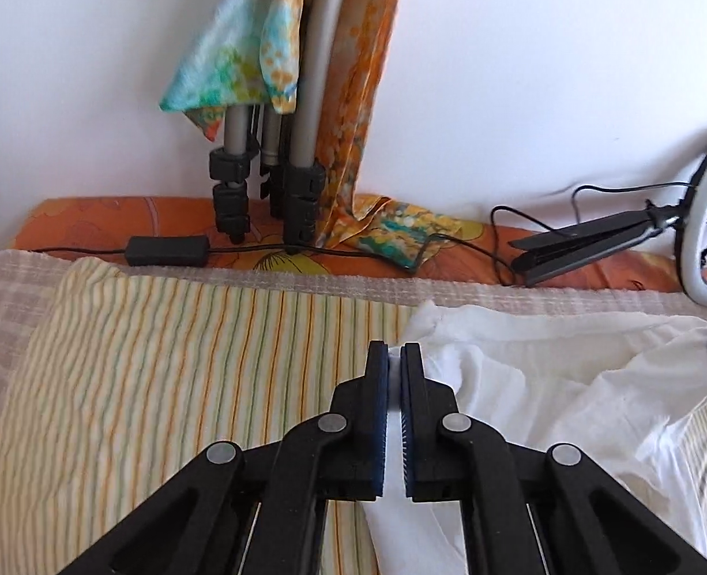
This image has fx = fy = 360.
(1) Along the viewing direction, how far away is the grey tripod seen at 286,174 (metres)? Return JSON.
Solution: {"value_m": 0.208}
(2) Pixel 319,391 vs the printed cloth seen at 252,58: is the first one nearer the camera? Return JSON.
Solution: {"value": false}
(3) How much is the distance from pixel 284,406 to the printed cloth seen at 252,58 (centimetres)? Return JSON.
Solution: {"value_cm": 17.8}
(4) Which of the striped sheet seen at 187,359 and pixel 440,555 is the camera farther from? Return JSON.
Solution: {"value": "striped sheet seen at 187,359"}
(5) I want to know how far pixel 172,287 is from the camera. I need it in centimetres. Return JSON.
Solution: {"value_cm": 21.1}
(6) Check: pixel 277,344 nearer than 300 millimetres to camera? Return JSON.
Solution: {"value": true}
